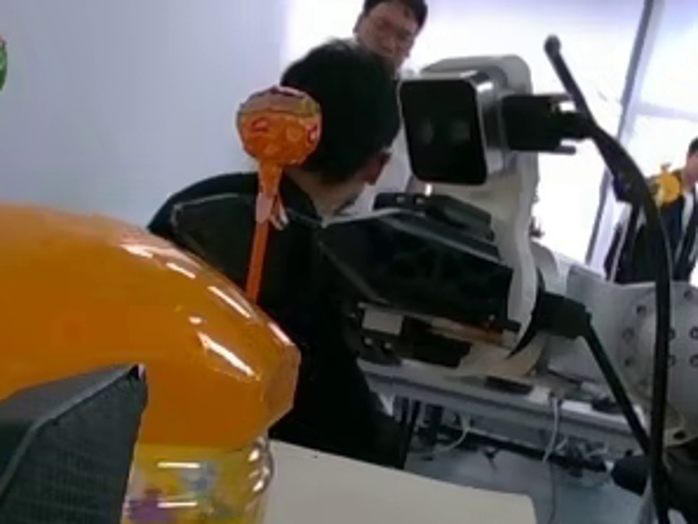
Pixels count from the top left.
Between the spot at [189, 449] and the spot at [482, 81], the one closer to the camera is the spot at [189, 449].
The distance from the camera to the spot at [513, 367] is 15 inches.
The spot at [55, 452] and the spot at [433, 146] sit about 12 inches from each other.
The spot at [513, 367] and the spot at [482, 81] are 5 inches apart.
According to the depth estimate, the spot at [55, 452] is 3 inches from the camera.
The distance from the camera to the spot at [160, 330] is 8 inches.
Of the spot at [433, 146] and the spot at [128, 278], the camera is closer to the spot at [128, 278].
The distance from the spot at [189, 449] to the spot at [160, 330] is 1 inch.
